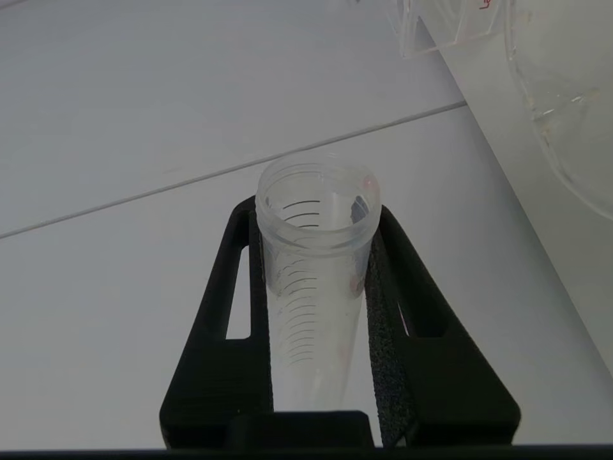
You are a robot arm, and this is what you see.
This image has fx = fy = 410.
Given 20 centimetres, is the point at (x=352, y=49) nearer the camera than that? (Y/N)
N.
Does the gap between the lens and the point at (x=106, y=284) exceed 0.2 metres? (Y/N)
Y.
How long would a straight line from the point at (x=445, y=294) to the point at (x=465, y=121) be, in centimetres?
About 17.0 centimetres.
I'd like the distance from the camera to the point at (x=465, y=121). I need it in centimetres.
About 40.2 centimetres.
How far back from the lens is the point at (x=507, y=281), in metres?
About 0.346 metres.
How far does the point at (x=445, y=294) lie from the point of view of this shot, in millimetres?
About 349 millimetres.
